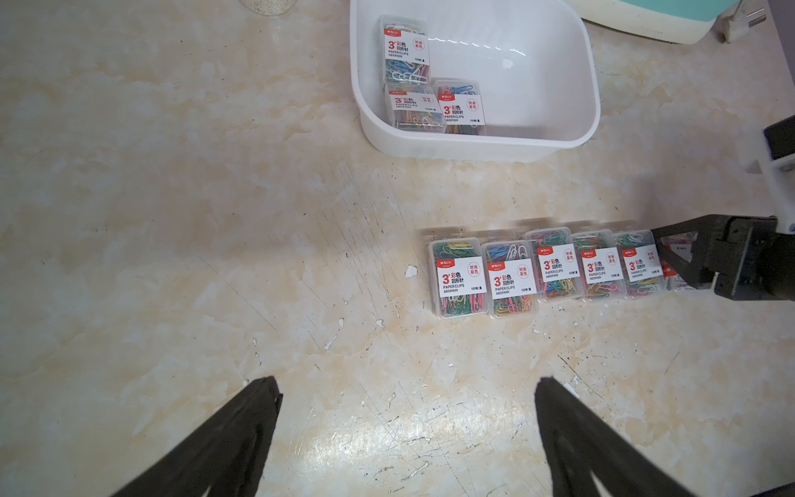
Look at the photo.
> How big is the sideways gap from the hand to the paper clips seen at <555, 272>, and which way?
153 mm to the right.
> Is the paper clips seen at <555, 272> still farther away than 300 mm along the line the tool tip is pointing? True or false?
False.
